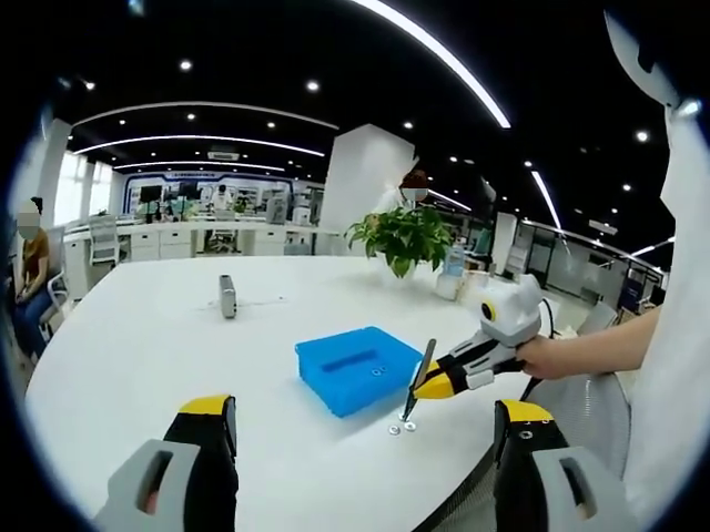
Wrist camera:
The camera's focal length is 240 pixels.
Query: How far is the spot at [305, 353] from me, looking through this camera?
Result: The depth is 33.0 centimetres.
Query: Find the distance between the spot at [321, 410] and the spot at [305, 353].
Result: It's about 9.2 centimetres.
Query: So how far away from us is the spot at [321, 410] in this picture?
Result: The camera is 27.2 centimetres from the spot at [321, 410].
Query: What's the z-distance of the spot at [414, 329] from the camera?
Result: 56.4 centimetres from the camera.
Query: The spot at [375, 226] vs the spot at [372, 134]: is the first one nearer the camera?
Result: yes
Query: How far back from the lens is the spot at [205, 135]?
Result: The camera is 297.8 centimetres from the spot at [205, 135].
